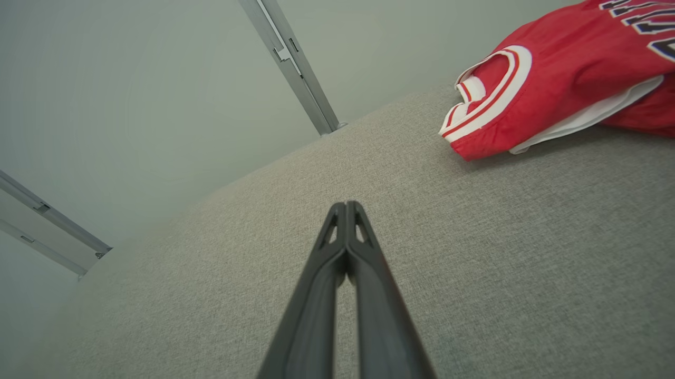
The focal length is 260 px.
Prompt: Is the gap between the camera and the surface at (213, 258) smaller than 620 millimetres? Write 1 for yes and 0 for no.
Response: 1

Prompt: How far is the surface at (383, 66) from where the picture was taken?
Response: Roughly 632 millimetres from the viewpoint.

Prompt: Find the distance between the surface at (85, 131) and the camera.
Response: 639 millimetres or so.

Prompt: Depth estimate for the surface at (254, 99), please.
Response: 649 millimetres from the camera.

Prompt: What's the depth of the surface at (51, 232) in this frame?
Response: 756 millimetres from the camera.

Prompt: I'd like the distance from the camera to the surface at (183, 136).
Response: Depth: 682 millimetres.

